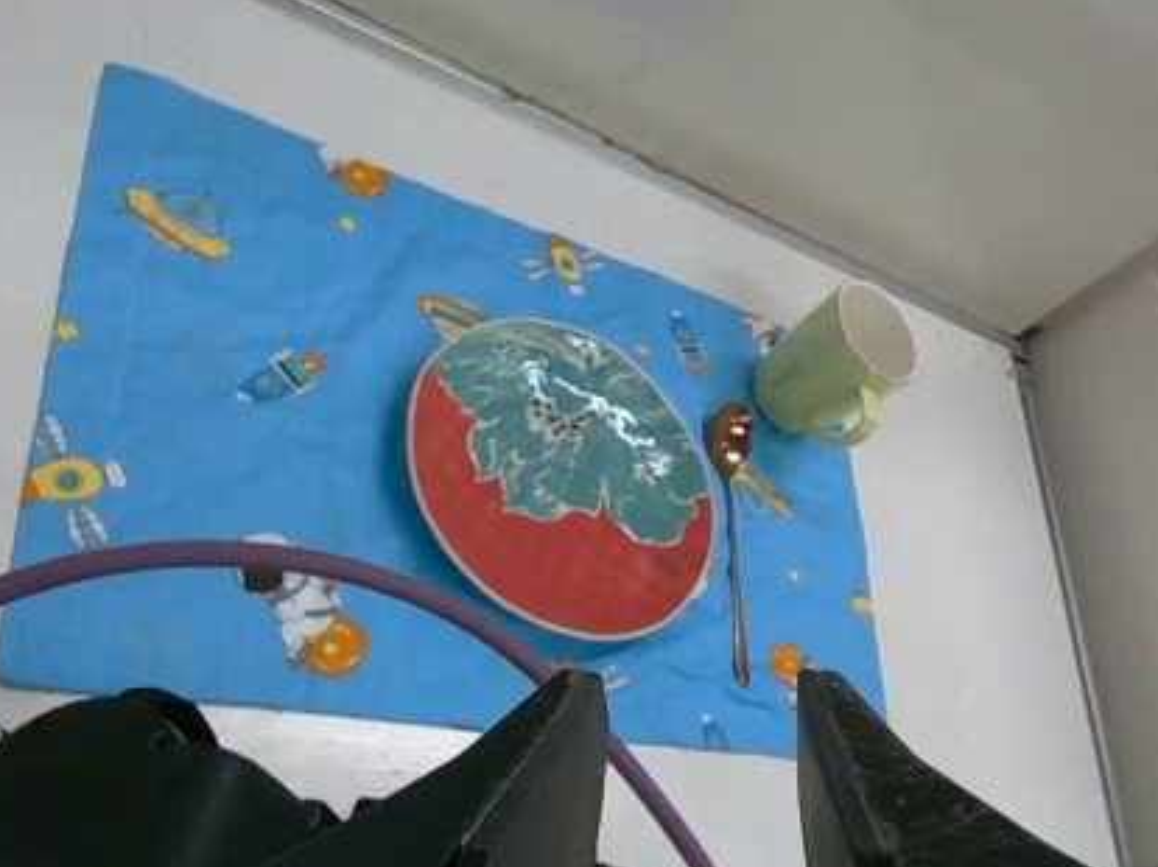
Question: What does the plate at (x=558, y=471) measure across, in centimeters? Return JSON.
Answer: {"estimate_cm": 21.2}

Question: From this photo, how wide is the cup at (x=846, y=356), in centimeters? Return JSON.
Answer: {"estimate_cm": 12.0}

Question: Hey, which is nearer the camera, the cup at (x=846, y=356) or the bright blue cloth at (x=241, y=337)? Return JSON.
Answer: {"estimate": "bright blue cloth"}

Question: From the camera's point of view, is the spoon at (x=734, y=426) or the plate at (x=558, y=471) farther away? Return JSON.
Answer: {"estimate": "spoon"}

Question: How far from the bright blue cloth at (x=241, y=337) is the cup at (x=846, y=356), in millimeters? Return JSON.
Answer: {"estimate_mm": 384}

